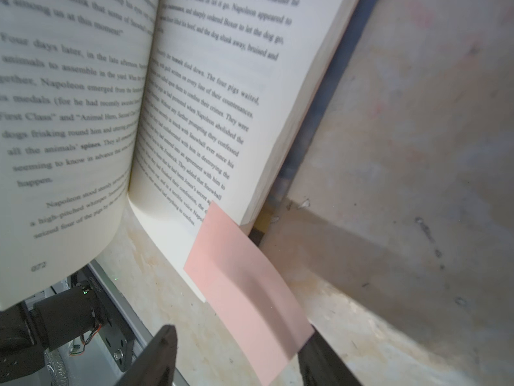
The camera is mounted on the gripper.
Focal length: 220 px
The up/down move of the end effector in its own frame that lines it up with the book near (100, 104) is 8.0 cm up.
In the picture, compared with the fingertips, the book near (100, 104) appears higher.
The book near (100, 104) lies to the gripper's left.
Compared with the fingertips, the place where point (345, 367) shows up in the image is lower.
